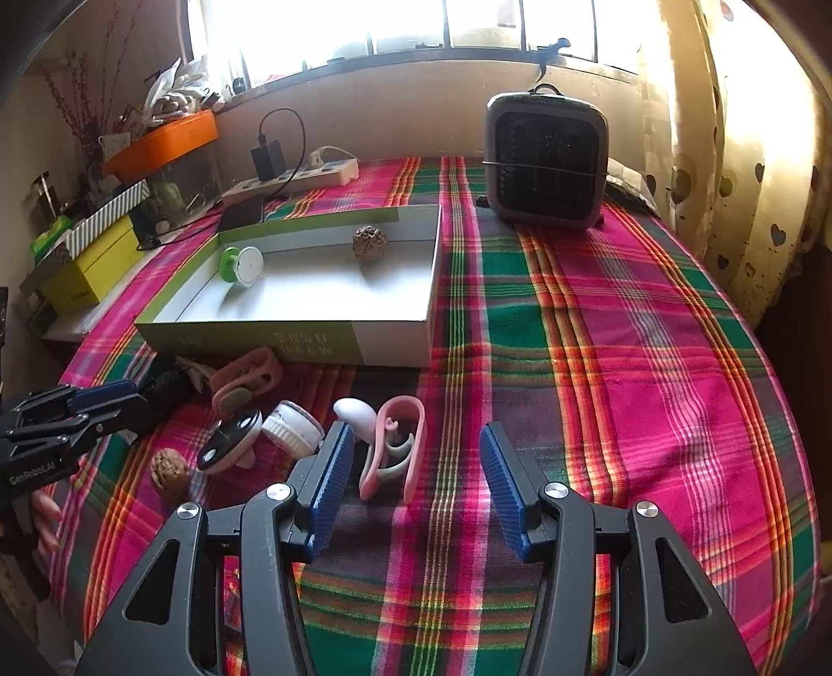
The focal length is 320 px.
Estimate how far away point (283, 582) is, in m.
0.047
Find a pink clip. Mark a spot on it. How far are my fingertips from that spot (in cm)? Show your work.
Where the fingertips would meet: pixel (416, 437), depth ~ 12.9 cm
Pink clip: pixel (403, 407), depth ~ 14.6 cm
Ahead = object depth - fingertip depth = 14.6 - 12.9 = 1.7 cm
Right of the fingertips ~ -0.6 cm
Down from the fingertips ~ -1.0 cm
Total distance = sqrt(ahead**2 + right**2 + down**2) = sqrt(1.7**2 + (-0.6)**2 + (-1.0)**2) = 2.1 cm
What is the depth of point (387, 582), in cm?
10.5
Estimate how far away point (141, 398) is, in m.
0.148
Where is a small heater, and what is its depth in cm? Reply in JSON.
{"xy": [547, 144], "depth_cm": 21.9}
